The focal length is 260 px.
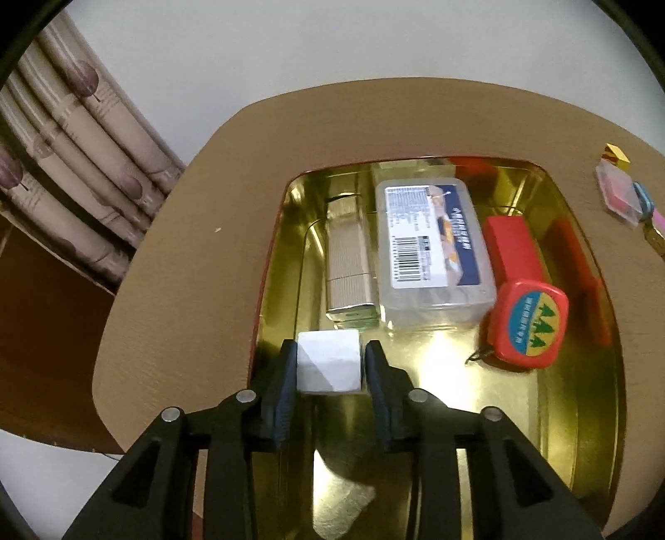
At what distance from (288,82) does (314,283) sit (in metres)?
0.448

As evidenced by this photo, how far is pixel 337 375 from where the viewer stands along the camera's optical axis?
10.9 cm

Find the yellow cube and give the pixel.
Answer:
(616, 154)

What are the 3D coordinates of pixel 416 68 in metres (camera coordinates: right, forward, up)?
(0.141, 0.304, 0.362)

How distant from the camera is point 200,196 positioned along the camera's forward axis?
0.292m

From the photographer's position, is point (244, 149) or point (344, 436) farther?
point (244, 149)

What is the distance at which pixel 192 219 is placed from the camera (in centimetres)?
27.3

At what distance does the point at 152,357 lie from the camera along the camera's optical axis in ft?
0.643

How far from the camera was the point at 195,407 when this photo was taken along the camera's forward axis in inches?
6.43

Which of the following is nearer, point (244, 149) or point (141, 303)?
point (141, 303)

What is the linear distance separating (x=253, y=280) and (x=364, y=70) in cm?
41.0

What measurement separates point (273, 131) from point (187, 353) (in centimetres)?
31.3

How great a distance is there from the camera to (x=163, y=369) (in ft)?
0.614

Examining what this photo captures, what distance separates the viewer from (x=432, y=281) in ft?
0.389

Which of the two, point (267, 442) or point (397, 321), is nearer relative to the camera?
point (267, 442)

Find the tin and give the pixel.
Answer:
(577,235)

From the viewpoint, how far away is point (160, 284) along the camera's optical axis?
0.237m

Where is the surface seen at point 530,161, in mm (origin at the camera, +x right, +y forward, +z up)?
(136, 123, 83)

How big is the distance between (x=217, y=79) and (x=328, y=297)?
56.2 centimetres
